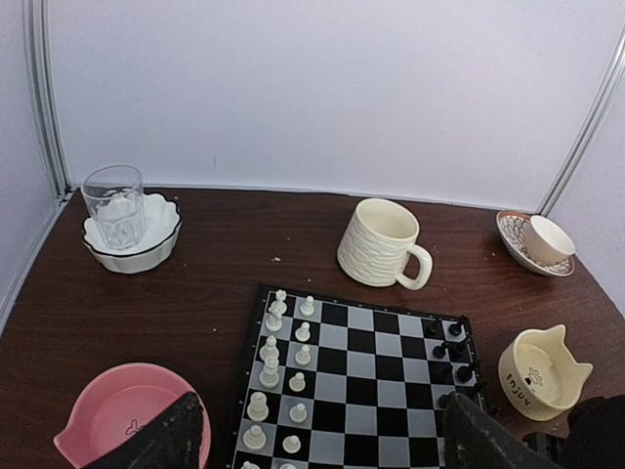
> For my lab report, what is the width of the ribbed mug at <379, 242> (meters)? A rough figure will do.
0.12
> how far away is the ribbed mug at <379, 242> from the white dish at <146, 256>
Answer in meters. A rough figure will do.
0.29
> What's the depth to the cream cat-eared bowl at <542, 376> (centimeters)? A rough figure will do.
36
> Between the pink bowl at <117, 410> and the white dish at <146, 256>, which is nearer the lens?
pink bowl
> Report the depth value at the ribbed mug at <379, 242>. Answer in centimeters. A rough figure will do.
40
